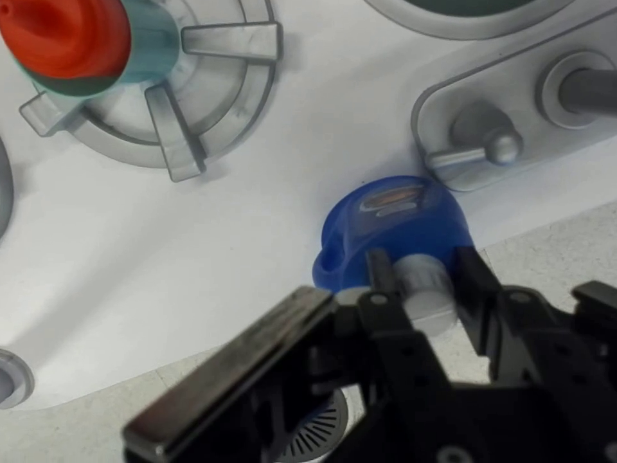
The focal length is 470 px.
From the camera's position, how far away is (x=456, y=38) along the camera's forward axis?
0.243 m

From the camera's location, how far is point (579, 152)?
256 mm

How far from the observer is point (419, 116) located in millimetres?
244

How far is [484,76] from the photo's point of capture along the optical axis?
23.7 cm

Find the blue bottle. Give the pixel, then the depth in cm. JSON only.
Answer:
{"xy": [397, 222], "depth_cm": 17.0}

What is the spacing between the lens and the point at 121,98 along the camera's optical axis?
26.4 centimetres

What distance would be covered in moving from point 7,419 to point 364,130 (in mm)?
980

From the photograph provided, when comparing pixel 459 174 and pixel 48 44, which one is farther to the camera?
pixel 459 174

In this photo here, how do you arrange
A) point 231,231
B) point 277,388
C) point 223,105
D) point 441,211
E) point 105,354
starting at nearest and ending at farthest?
point 277,388 → point 441,211 → point 223,105 → point 231,231 → point 105,354

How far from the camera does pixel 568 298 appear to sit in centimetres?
70.8

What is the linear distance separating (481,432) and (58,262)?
29.1 cm

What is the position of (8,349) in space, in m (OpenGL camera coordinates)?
(-0.199, -0.079, -0.330)

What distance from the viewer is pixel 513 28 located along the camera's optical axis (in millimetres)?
240

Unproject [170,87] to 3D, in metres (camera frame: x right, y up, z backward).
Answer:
(-0.070, 0.073, -0.246)

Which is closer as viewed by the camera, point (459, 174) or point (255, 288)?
point (459, 174)

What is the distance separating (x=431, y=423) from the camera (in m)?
0.074

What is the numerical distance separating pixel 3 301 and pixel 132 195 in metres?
0.117

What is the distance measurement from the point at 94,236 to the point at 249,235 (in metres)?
0.095
